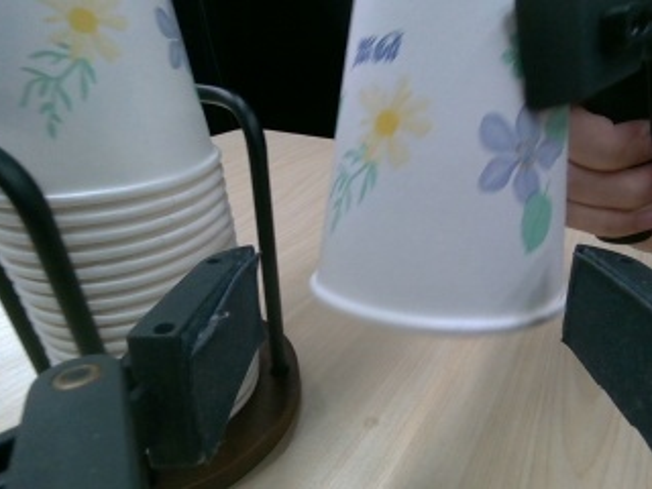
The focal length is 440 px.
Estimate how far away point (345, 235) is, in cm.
10.6
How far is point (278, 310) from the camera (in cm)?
18.1
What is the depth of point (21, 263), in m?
0.128
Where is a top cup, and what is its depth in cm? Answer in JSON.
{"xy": [64, 70], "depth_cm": 10.8}
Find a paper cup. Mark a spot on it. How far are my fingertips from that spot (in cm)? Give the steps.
Where the fingertips would meet: pixel (406, 274), depth ≈ 11.4 cm
Paper cup: pixel (443, 255), depth ≈ 9.7 cm
Ahead = object depth - fingertip depth = 9.7 - 11.4 = -1.7 cm
Right of the fingertips ≈ 0.7 cm
Down from the fingertips ≈ -0.5 cm
Total distance = sqrt(ahead^2 + right^2 + down^2) = sqrt((-1.7)^2 + 0.7^2 + (-0.5)^2) = 1.9 cm
